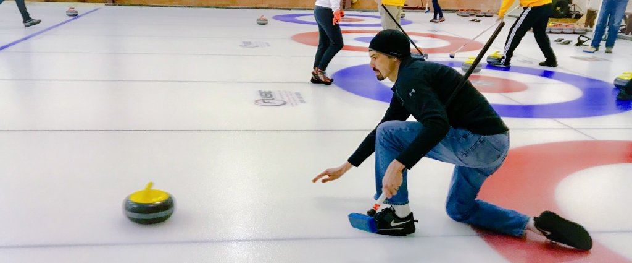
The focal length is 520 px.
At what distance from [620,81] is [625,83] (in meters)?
0.07

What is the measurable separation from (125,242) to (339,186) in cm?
126

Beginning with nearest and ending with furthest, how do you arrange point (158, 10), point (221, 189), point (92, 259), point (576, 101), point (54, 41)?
point (92, 259) → point (221, 189) → point (576, 101) → point (54, 41) → point (158, 10)

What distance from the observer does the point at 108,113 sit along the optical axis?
4.34 meters

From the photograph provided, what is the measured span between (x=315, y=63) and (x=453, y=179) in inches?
133

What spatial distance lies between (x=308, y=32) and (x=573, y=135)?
7.29 meters

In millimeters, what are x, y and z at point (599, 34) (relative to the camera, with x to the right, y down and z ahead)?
(4903, -1665, 8906)

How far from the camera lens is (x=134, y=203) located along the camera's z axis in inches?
95.8

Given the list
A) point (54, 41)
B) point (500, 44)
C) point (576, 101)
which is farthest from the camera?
point (500, 44)

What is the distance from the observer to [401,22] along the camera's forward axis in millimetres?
13219

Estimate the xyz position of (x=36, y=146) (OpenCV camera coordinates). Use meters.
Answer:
(-1.91, 0.11, 3.53)

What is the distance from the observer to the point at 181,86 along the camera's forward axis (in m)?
5.43

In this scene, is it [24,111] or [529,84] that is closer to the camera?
[24,111]

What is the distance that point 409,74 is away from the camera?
7.12ft

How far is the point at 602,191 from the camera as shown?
10.3ft

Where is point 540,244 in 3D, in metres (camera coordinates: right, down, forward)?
(1.08, 0.54, 2.48)

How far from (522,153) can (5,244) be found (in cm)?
325

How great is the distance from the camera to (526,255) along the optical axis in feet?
7.80

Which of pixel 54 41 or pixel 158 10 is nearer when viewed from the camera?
pixel 54 41

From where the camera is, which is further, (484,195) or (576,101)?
(576,101)

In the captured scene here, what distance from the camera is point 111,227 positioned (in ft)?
8.16

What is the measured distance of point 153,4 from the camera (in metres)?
15.7

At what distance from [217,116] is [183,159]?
105cm
